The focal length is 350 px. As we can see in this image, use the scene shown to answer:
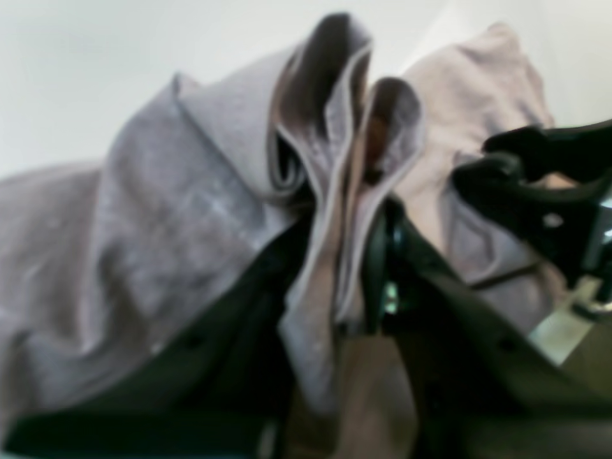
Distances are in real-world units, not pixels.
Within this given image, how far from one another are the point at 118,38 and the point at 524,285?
24.4 centimetres

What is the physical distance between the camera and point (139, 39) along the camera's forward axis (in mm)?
172

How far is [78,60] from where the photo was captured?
161 mm

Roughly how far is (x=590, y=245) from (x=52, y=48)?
0.245m

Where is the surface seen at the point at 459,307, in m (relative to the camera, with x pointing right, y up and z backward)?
(0.031, -0.016, -0.066)

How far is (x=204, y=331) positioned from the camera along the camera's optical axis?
0.068m

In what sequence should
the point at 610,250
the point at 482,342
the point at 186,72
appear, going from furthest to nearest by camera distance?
1. the point at 186,72
2. the point at 610,250
3. the point at 482,342

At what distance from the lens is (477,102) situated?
0.220m

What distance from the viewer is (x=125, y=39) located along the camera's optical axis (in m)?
0.170

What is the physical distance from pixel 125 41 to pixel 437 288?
17.8cm

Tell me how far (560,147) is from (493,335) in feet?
0.572

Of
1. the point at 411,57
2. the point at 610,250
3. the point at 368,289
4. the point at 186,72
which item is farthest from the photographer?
the point at 411,57

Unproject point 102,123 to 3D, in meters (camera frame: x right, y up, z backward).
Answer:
(-0.084, 0.044, -0.157)

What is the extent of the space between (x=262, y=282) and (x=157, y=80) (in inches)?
5.24

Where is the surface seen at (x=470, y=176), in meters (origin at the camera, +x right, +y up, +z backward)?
(0.088, 0.028, -0.176)

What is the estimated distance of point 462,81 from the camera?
0.722 feet

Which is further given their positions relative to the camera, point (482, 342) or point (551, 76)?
point (551, 76)

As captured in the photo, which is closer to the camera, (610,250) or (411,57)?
(610,250)

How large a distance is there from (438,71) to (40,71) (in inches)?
8.20

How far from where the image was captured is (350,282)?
0.092 metres

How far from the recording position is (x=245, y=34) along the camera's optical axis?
18.9 centimetres

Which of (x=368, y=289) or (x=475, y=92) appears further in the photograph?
(x=475, y=92)

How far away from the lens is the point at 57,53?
159 millimetres
